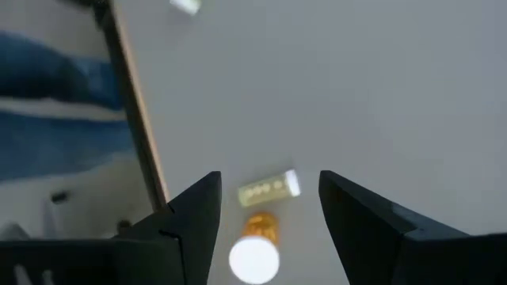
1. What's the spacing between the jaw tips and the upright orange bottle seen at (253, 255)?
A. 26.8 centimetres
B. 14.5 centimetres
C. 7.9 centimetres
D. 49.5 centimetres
B.
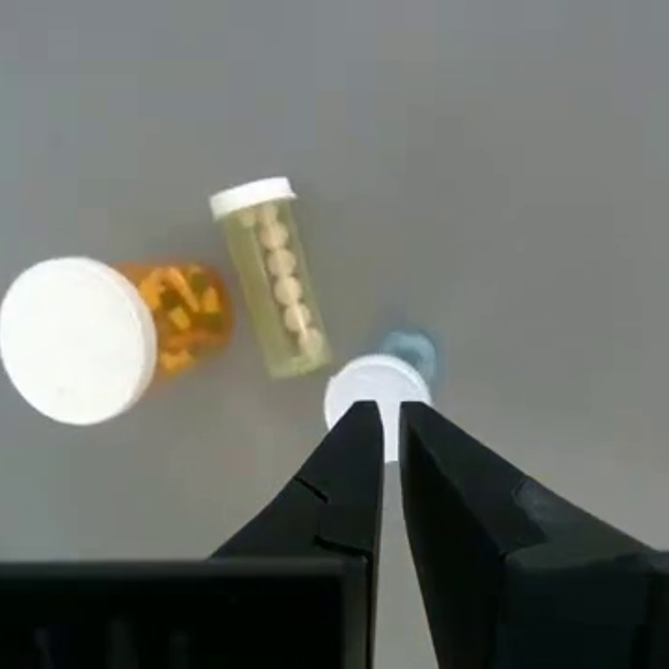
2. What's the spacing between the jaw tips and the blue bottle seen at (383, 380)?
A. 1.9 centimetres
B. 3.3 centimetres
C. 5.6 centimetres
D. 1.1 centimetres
C.
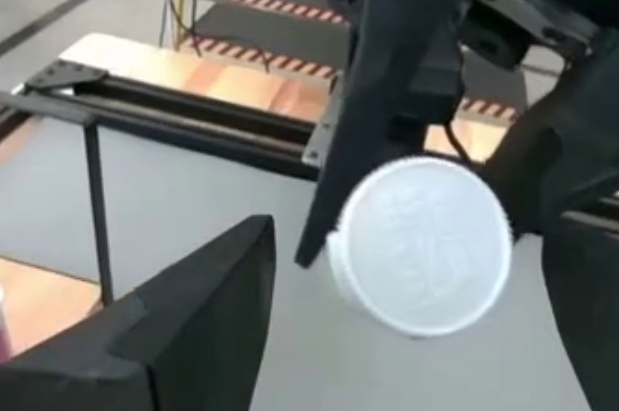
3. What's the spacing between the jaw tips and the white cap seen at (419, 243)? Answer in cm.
1.7 centimetres
